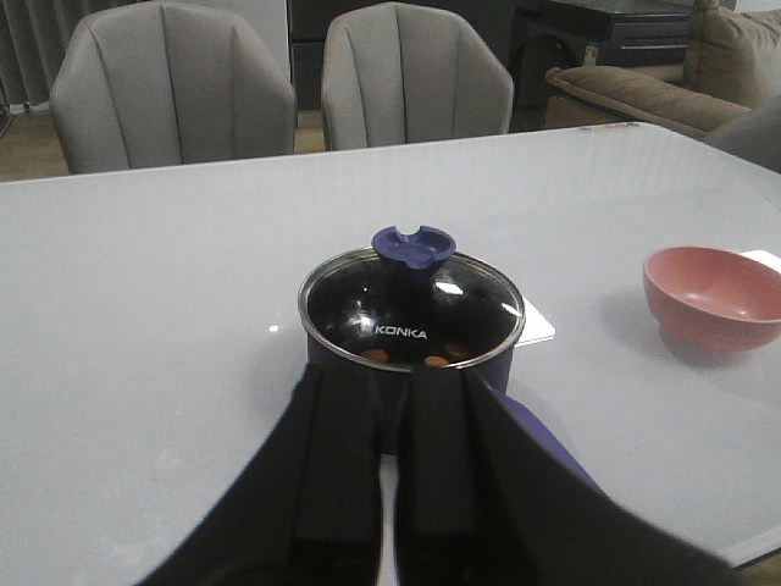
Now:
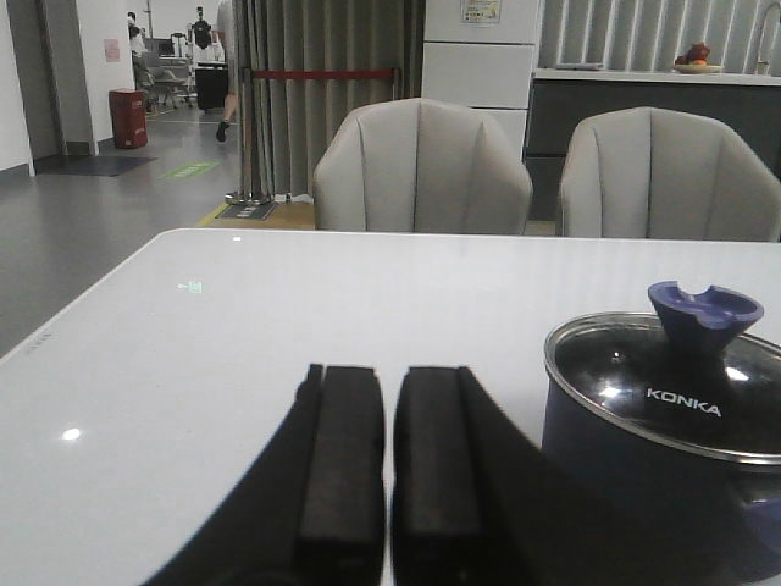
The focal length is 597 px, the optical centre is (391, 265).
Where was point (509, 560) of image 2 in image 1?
on the gripper
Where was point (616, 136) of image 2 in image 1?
[368, 34]
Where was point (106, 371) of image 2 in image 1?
out of view
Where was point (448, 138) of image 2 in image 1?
[200, 45]
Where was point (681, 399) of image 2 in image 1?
[399, 331]
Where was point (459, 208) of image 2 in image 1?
[225, 120]
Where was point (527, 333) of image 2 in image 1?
[297, 263]
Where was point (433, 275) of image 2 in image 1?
[202, 213]
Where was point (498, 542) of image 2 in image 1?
on the gripper
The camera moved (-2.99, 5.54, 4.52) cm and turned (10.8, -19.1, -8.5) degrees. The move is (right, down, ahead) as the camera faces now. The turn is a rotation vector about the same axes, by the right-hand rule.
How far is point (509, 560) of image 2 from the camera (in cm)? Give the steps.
Match in image 1: it moves with the camera, so can't triangulate
Estimated depth ~ 6.8 cm
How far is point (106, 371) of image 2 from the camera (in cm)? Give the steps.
Match in image 1: out of view, so can't triangulate
Estimated depth ~ 52.2 cm
